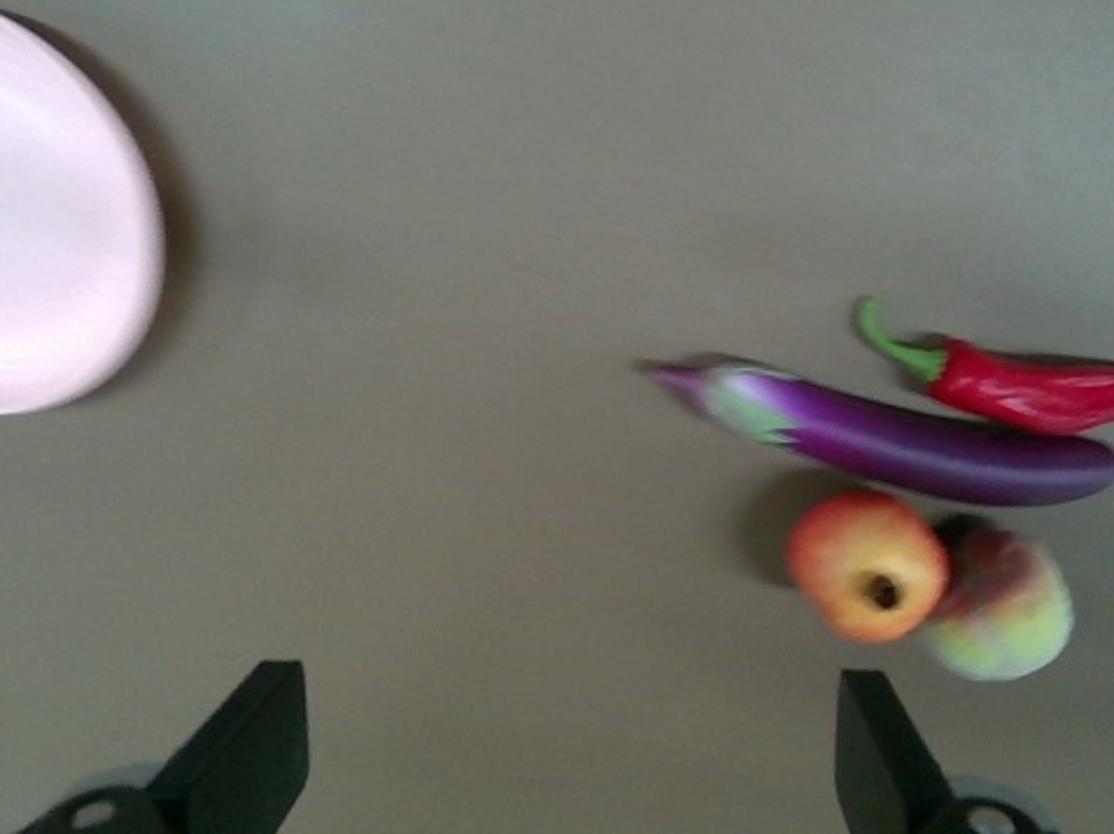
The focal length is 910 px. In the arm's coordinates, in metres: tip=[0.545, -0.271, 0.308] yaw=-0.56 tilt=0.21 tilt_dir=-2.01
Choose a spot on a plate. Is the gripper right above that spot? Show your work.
Plate: at (19, 210)
Going straight down, the gripper lands at: (591, 320)
Error right in the picture ≈ -0.272 m
Error up in the picture ≈ 0.064 m
Picture right, in the arm's axes = (cos(yaw), sin(yaw)) = (cos(-0.56), sin(-0.56)) = (0.847, -0.531)
Picture up, in the arm's axes = (-sin(yaw), cos(yaw)) = (0.531, 0.847)
Move = error right · picture right + error up · picture up = -0.272 · (0.847, -0.531) + 0.064 · (0.531, 0.847) = (-0.196, 0.199) m
Goal = tip + move = (0.545, -0.271) + (-0.196, 0.199) = (0.349, -0.072) m
Distance to move = √((-0.196)² + 0.199²) = 0.279 m
Lined up (within 0.02 m)? 0.279 ≥ 0.02, so no
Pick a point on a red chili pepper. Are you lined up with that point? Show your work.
Red chili pepper: at (1049, 397)
Going straight down, the gripper lands at: (591, 320)
Error right in the picture ≈ 0.223 m
Error up in the picture ≈ -0.035 m
Picture right, in the arm's axes = (cos(yaw), sin(yaw)) = (cos(-0.56), sin(-0.56)) = (0.847, -0.531)
Picture up, in the arm's axes = (-sin(yaw), cos(yaw)) = (0.531, 0.847)
Move = error right · picture right + error up · picture up = 0.223 · (0.847, -0.531) + (-0.035) · (0.531, 0.847) = (0.170, -0.148) m
Goal = tip + move = (0.545, -0.271) + (0.170, -0.148) = (0.715, -0.419) m
Distance to move = √(0.170² + (-0.148)²) = 0.225 m
Lined up (within 0.02 m)? 0.225 ≥ 0.02, so no
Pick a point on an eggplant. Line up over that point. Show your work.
Eggplant: at (952, 460)
Going straight down, the gripper lands at: (591, 320)
Error right in the picture ≈ 0.176 m
Error up in the picture ≈ -0.066 m
Picture right, in the arm's axes = (cos(yaw), sin(yaw)) = (cos(-0.56), sin(-0.56)) = (0.847, -0.531)
Picture up, in the arm's axes = (-sin(yaw), cos(yaw)) = (0.531, 0.847)
Move = error right · picture right + error up · picture up = 0.176 · (0.847, -0.531) + (-0.066) · (0.531, 0.847) = (0.114, -0.149) m
Goal = tip + move = (0.545, -0.271) + (0.114, -0.149) = (0.659, -0.420) m
Distance to move = √(0.114² + (-0.149)²) = 0.188 m
Lined up before the move (within 0.02 m)? 0.188 ≥ 0.02, so no
